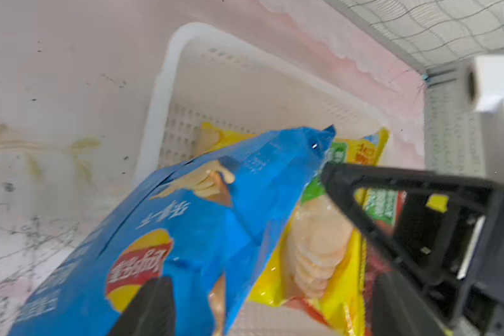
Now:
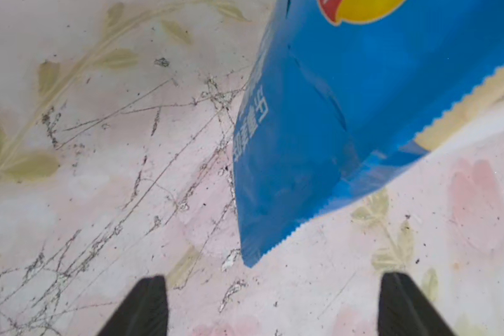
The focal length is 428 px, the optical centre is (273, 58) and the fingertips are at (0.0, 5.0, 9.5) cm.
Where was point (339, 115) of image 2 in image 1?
out of view
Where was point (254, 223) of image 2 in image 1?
out of view
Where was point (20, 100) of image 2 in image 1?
out of view
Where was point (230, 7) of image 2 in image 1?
[85, 168]
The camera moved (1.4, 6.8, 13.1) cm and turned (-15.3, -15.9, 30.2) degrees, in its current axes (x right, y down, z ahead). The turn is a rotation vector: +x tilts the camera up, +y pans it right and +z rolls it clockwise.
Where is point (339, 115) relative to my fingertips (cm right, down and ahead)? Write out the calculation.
Same point in image 1: out of view, so can't triangulate
Estimated depth ≈ 11.1 cm
Right of the camera = (x - centre x) · depth / focal length = (339 - 273) · 11.1 / 428 = 1.7 cm
Down from the camera = (y - centre y) · depth / focal length = (115 - 58) · 11.1 / 428 = 1.5 cm
Offset = (right, down, depth) - fingertips = (1.7, 1.5, 11.1) - (0.0, 5.0, 9.5) = (1.7, -3.5, 1.6) cm
Between the fingers? no
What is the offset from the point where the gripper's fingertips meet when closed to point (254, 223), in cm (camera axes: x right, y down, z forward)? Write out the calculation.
Same point in image 1: out of view, so can't triangulate
Estimated depth ≈ 16.2 cm
Right of the camera ≈ -0.7 cm
Down from the camera ≈ 5.9 cm
Offset = (right, down, depth) - fingertips = (-0.7, 5.9, 16.2) - (0.0, 5.0, 9.5) = (-0.7, 0.9, 6.7) cm
Between the fingers? no
